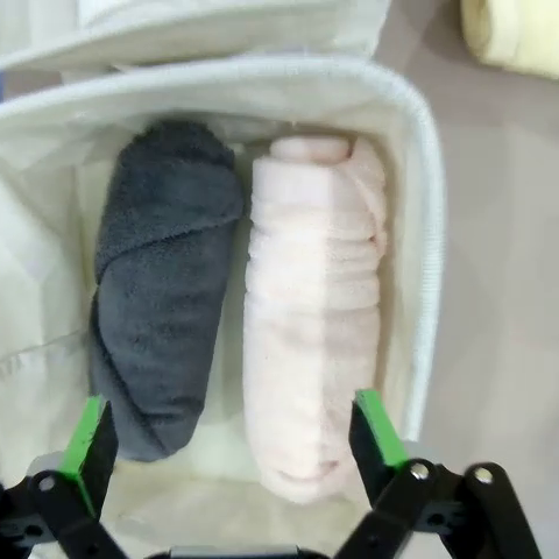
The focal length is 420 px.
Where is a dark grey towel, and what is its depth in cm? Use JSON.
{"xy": [164, 281], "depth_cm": 21.9}
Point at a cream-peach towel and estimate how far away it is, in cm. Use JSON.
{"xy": [313, 302], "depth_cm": 20.9}
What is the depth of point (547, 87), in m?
0.21
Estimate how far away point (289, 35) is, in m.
0.17
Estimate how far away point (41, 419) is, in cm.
25.8
